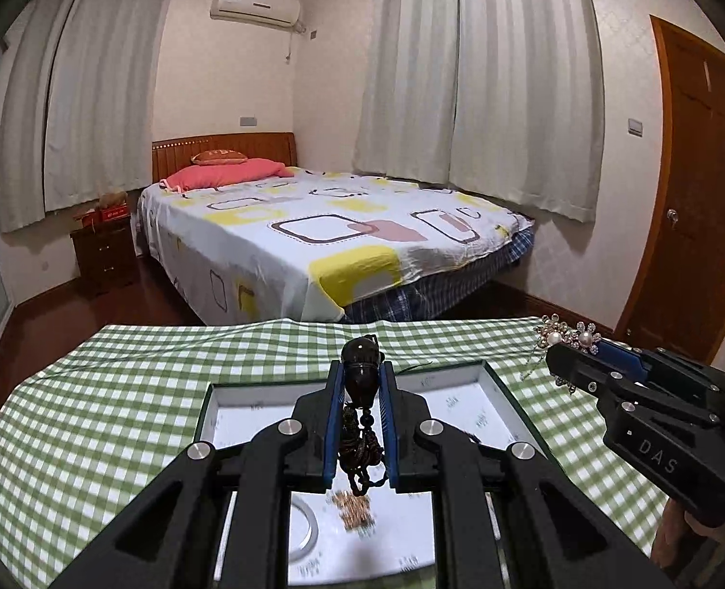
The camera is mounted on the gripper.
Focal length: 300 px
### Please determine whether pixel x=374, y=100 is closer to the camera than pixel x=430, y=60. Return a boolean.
False

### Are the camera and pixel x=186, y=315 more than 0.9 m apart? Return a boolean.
True

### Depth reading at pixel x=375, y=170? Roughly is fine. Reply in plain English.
2.0 m, roughly.

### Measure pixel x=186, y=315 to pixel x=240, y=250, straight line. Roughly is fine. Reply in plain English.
Best guess: 1.0 m.

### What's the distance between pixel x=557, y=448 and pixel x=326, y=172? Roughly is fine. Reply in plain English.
My estimate is 2.6 m.

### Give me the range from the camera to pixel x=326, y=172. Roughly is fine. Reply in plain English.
That's 2.4 m.

